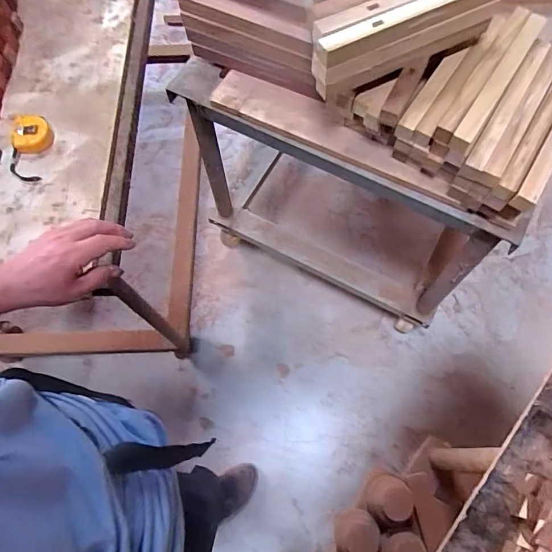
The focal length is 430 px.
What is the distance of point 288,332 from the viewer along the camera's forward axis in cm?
139.3

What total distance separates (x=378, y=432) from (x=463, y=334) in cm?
42.5

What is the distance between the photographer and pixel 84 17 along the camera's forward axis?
0.908 m

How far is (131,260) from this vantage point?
152.9 centimetres

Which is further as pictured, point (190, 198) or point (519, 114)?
point (190, 198)

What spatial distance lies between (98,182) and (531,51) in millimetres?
797

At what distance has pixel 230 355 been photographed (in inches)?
54.31

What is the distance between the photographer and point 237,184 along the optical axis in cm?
131.8

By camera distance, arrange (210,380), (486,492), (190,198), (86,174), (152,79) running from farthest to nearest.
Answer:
(152,79)
(190,198)
(210,380)
(86,174)
(486,492)

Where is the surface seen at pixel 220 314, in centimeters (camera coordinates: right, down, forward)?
(-18.4, 12.8, 143.5)

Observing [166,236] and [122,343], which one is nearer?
[122,343]

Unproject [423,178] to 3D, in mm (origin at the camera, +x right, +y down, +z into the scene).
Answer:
(269, -177, 773)

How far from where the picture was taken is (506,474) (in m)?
0.586

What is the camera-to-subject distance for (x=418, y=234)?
5.033 ft

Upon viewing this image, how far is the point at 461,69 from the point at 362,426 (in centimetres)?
99.4

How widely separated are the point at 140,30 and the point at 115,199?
15.94 inches

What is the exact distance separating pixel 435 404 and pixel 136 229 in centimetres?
117.1

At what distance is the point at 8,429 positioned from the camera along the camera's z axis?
30.7cm

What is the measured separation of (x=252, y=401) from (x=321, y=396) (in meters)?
0.214

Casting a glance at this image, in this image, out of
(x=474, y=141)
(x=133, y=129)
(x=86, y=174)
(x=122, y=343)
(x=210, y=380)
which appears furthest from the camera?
(x=210, y=380)

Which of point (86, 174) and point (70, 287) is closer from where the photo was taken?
point (70, 287)

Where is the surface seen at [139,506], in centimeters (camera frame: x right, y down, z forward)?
(-12.9, 21.9, 41.3)

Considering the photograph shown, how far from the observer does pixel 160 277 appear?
148.5cm
